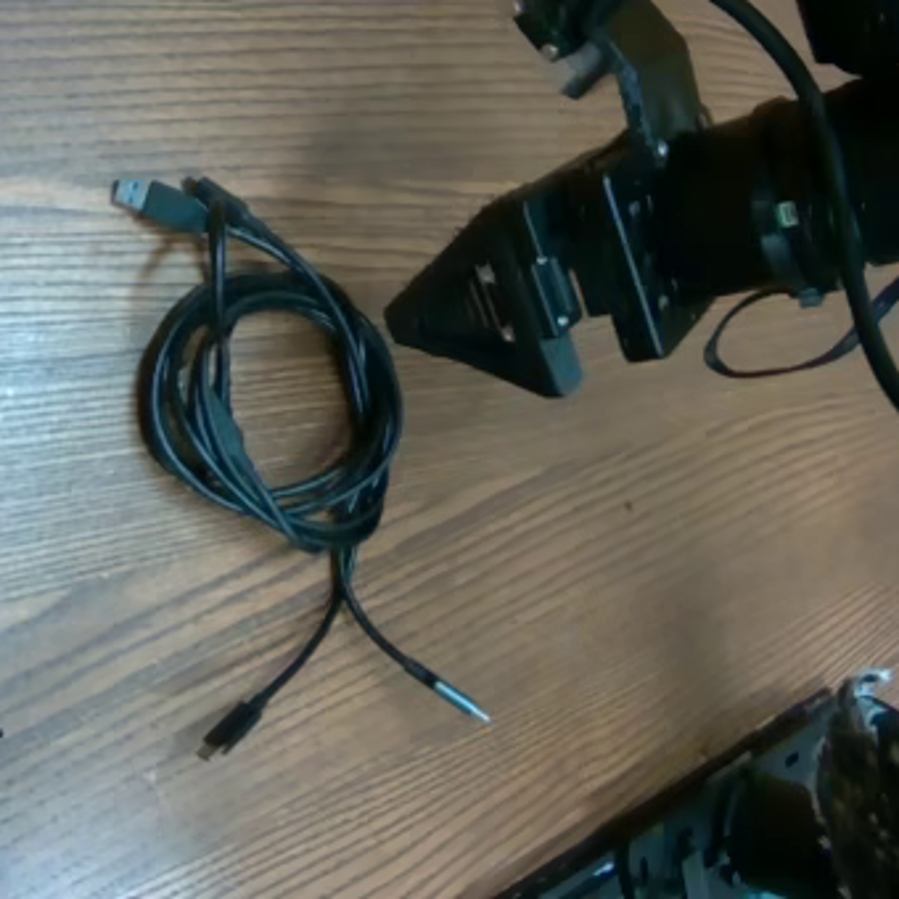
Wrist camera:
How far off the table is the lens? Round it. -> 36 centimetres
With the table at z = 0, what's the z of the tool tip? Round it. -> 27 centimetres
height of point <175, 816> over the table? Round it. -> 0 centimetres
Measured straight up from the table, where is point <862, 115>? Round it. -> 24 centimetres
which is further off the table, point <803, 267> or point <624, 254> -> point <803, 267>
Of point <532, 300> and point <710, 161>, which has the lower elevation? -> point <532, 300>
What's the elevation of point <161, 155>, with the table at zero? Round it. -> 0 centimetres
